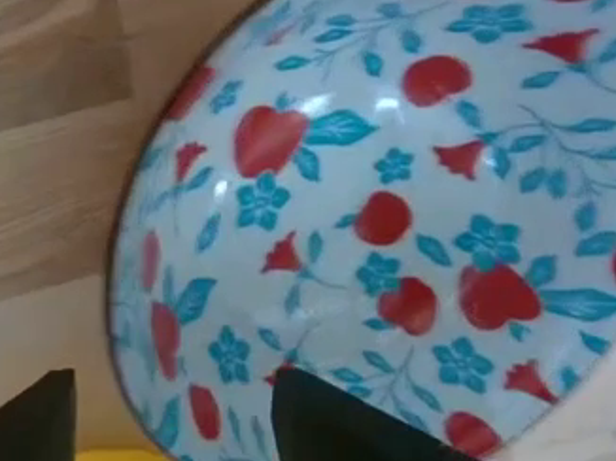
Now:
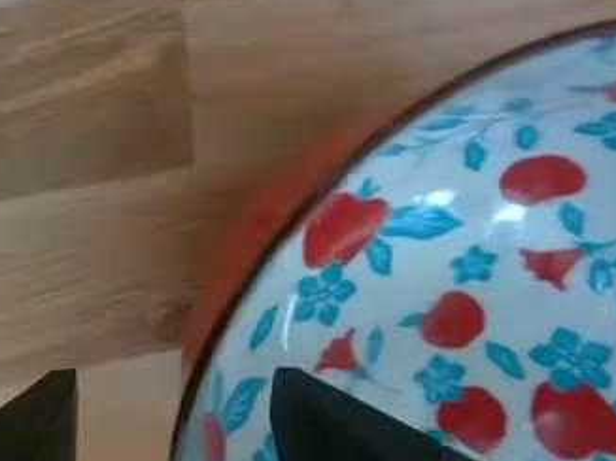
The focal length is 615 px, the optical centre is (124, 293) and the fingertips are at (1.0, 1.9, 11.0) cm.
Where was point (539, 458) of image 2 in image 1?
[466, 332]
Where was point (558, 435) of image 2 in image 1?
[481, 311]
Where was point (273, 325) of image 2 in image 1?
[217, 231]
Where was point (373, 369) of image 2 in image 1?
[315, 268]
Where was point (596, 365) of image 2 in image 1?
[507, 244]
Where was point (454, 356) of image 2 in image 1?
[388, 251]
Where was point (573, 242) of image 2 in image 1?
[475, 135]
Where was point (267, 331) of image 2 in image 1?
[212, 236]
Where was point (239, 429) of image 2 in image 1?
[192, 322]
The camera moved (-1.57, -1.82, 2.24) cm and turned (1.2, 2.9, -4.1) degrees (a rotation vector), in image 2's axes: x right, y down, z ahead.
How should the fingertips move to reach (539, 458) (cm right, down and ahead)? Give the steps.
Same point in image 1: (466, 332)
Lens distortion: small
Without the rotation = (466, 332) rotated by (-1.2, -2.9, 4.1) degrees = (423, 366)
Disparity in x = 423 - 539 = -116 px
Pixels from centre = 423 - 124 = 299 px
Depth = (focal length · move right - pixels from centre · move ahead) / disparity = (615 · (-1.57) - 299 · 2.24) / (-116) = (-965.55 - 669.76) / (-116) = -1635.31 / (-116) = 14.1 cm
Right of the camera ≈ 9.7 cm
Down from the camera ≈ 3.8 cm
From the fingertips = (right, down, depth) - fingertips = (9.7, 3.8, 14.1) - (1.0, 1.9, 11.0) = (8.7, 1.9, 3.1) cm
Between the fingers? no
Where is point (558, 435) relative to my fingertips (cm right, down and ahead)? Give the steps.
Same point in image 1: (481, 311)
Lens distortion: small
Without the rotation = (481, 311) rotated by (-1.2, -2.9, 4.1) degrees = (438, 347)
Disparity in x = 438 - 558 = -120 px
Pixels from centre = 438 - 124 = 314 px
Depth = (focal length · move right - pixels from centre · move ahead) / disparity = (615 · (-1.57) - 314 · 2.24) / (-120) = (-965.55 - 703.36) / (-120) = -1668.91 / (-120) = 13.9 cm
Right of the camera ≈ 10.0 cm
Down from the camera ≈ 3.3 cm
From the fingertips = (right, down, depth) - fingertips = (10.0, 3.3, 13.9) - (1.0, 1.9, 11.0) = (9.0, 1.4, 2.9) cm
Between the fingers? no
